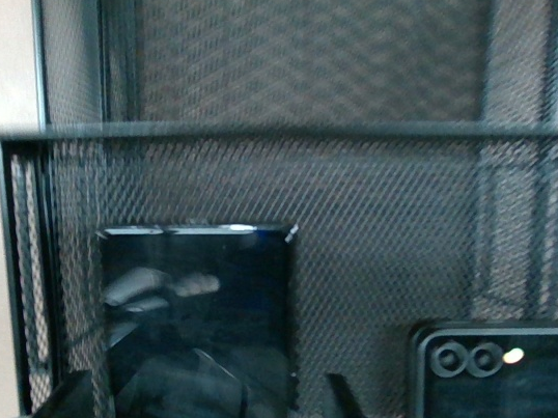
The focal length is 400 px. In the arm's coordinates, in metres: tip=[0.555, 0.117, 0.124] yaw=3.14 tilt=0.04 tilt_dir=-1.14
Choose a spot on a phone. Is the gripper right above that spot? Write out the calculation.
Phone: pixel (487, 386)
Spot straight below the gripper: (211, 384)
Offset right in the picture ≈ 0.105 m
Offset up in the picture ≈ 0.003 m
Picture right, in the arm's axes = (cos(yaw), sin(yaw)) = (cos(3.14), sin(3.14)) = (-1.000, 0.002)
Picture up, in the arm's axes = (-sin(yaw), cos(yaw)) = (-0.002, -1.000)
Move = offset right × picture right + offset up × picture up = 0.105 × (-1.000, 0.002) + 0.003 × (-0.002, -1.000) = (-0.105, -0.003) m
Target = tip + move = (0.555, 0.117) + (-0.105, -0.003) = (0.450, 0.114) m
Distance to move = √((-0.105)² + (-0.003)²) = 0.105 m
Lined up (within 0.02 m)? 0.105 ≥ 0.02, so no
